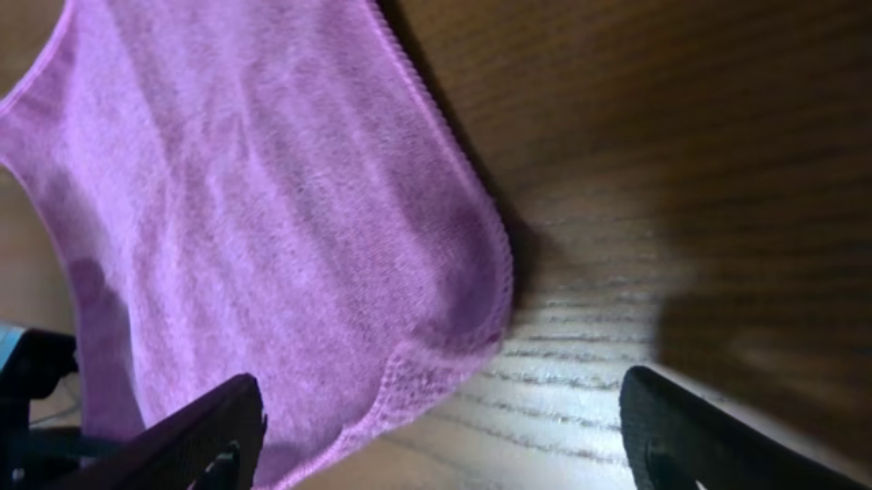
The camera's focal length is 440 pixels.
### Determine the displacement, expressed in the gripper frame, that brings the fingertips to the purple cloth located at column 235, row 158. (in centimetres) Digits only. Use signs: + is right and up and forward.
[-8.3, 2.7, 11.0]

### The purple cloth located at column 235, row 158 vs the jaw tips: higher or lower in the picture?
higher

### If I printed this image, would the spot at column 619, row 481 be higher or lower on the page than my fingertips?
lower

